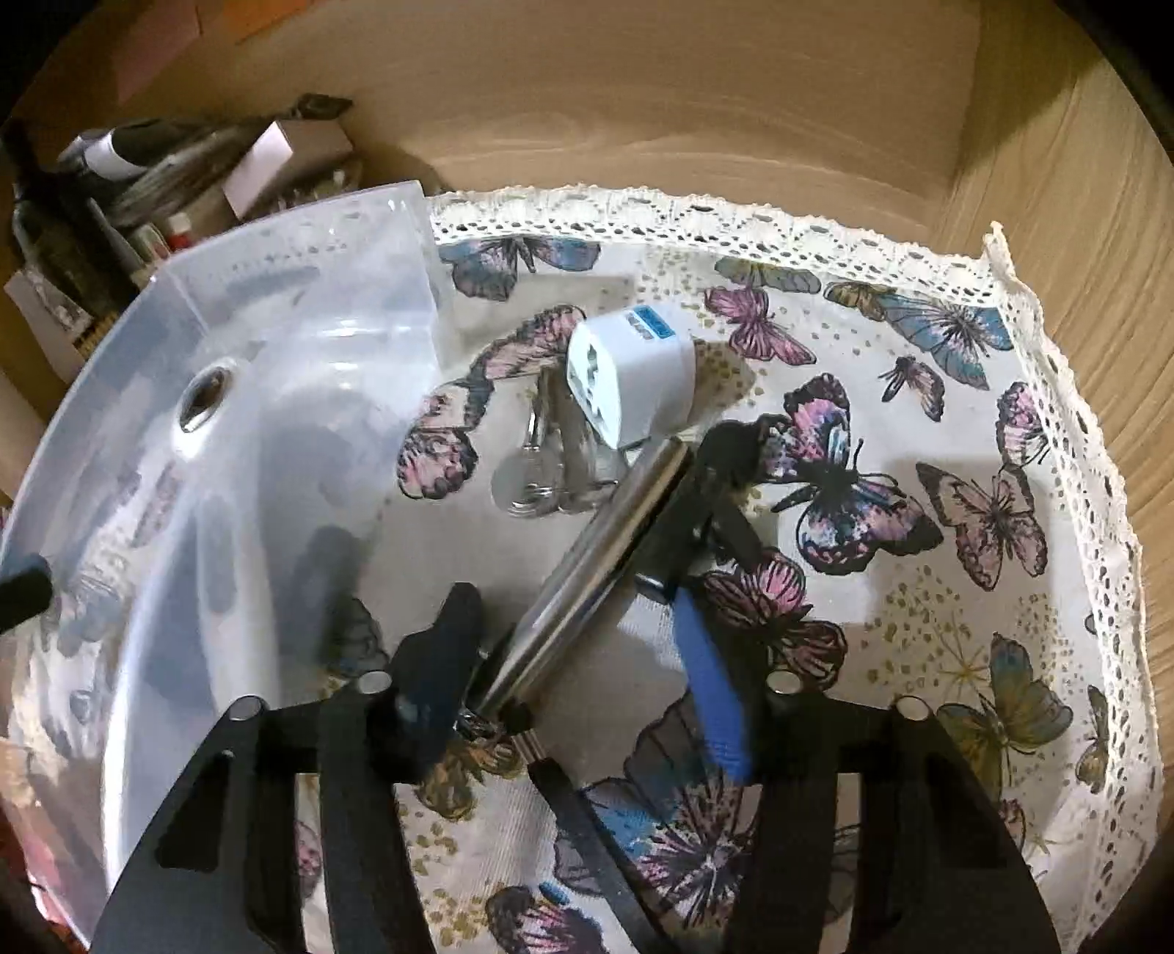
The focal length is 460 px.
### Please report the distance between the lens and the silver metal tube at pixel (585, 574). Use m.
approximately 0.119 metres

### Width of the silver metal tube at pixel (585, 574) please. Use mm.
approximately 15 millimetres

